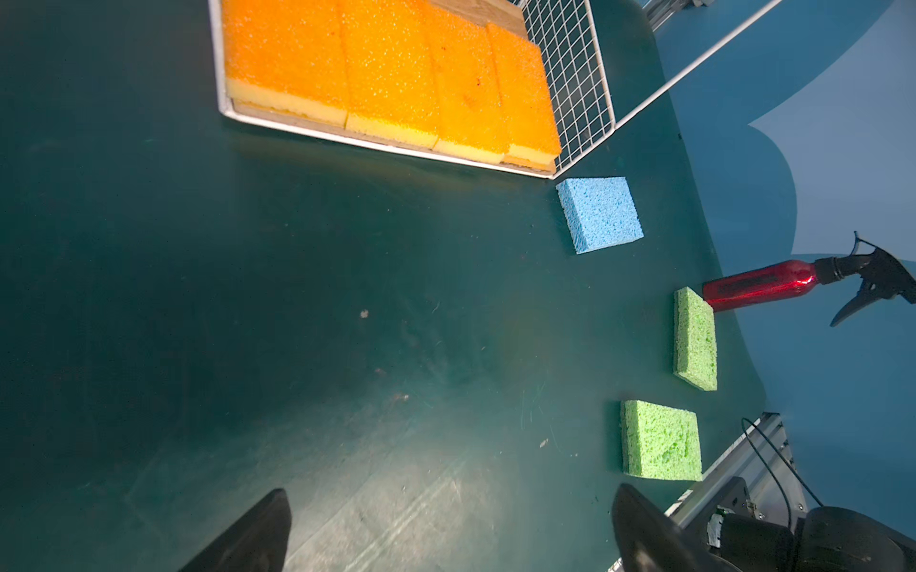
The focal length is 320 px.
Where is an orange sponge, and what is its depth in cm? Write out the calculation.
Location: (281, 36)
Edge pixels: (225, 63), (343, 63)
Size in pixels = 343 - 225 = 118 px
Physical size ≈ 6.8 cm
Distance from the camera = focal length · physical size / size in pixels = 320 · 6.8 / 118 = 18.4 cm
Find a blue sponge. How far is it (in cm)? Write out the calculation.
Location: (596, 201)
Edge pixels: (589, 178), (610, 245)
Size in pixels = √((610 - 589)² + (245 - 178)²) = 70 px
Physical size ≈ 7.6 cm
Distance from the camera = focal length · physical size / size in pixels = 320 · 7.6 / 70 = 34.7 cm
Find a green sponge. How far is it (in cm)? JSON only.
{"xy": [660, 430], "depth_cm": 34.0}
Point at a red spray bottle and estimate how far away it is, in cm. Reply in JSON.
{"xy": [790, 279], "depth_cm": 42.4}
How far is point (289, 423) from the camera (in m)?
0.19
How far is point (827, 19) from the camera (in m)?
0.46
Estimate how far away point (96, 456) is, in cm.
15.1
